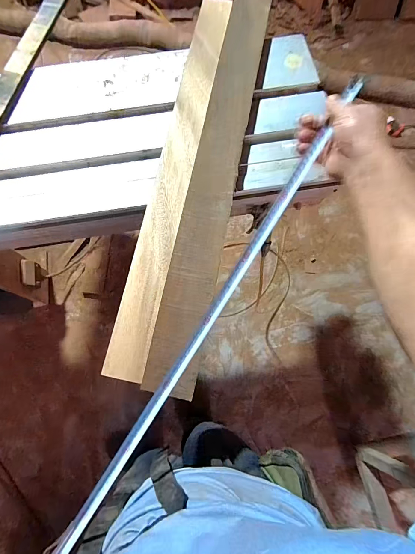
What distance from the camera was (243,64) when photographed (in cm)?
63.1

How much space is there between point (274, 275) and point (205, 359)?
55.1 centimetres

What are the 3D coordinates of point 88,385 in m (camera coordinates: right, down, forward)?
(-0.581, 0.529, 1.347)

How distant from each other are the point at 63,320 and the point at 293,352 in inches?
43.88

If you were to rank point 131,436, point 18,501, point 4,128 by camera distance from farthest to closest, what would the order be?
point 18,501 → point 4,128 → point 131,436

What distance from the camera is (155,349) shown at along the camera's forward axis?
1.489ft

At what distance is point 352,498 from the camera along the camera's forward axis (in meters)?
1.21

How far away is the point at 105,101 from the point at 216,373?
1.13 metres

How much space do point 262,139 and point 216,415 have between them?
1146 mm

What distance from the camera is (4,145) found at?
563 millimetres

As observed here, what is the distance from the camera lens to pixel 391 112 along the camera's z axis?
76.70 inches

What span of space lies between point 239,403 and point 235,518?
1105 millimetres

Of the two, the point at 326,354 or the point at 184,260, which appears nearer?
the point at 184,260

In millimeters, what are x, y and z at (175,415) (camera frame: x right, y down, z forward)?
(-150, 610, 1251)

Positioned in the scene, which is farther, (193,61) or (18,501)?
(18,501)

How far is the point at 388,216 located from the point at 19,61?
2.554ft

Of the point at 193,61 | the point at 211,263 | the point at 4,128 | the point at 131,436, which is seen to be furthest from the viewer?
the point at 193,61

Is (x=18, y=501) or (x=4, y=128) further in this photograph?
(x=18, y=501)

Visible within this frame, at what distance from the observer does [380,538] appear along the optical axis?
0.685 feet

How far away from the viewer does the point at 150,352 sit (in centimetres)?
45.5

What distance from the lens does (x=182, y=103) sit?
59.8cm

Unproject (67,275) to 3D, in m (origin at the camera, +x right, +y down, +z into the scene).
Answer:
(-0.711, -0.001, 1.402)

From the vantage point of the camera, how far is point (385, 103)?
1887 millimetres
